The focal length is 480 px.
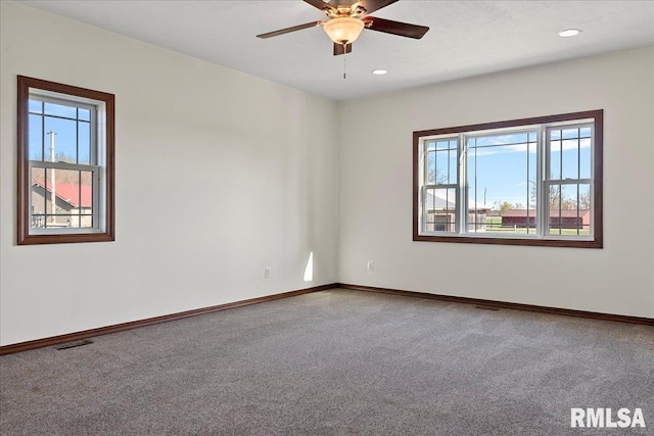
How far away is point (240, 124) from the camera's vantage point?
18.5 ft

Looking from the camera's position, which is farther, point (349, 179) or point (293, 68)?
point (349, 179)

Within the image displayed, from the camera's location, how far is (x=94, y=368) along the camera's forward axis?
3355mm

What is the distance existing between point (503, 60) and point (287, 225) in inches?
125

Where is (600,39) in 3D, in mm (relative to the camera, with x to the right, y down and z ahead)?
(2537, -1660, 4477)

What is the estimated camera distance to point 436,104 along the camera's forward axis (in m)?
6.14

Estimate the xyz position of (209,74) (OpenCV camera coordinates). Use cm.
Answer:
(-128, -158, 528)

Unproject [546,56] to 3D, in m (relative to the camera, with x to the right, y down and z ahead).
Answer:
(2.27, -1.67, 5.00)

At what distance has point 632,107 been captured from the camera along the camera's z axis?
4.81 meters

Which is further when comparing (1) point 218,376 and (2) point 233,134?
(2) point 233,134

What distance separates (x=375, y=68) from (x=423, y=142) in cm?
136

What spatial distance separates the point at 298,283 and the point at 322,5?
13.0 ft

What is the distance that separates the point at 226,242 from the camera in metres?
5.48

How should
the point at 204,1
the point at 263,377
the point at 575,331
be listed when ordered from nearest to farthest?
the point at 263,377 → the point at 204,1 → the point at 575,331

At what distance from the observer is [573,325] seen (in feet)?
15.3

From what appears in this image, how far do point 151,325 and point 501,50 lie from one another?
4.36m

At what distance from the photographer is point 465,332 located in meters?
4.38

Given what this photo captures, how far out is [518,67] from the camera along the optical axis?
5426 millimetres

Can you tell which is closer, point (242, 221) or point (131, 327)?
point (131, 327)

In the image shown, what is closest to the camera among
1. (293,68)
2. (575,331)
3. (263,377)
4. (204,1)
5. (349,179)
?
(263,377)

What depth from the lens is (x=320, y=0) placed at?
317 cm

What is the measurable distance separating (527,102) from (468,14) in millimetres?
1902

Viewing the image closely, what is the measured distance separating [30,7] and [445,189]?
4734 millimetres
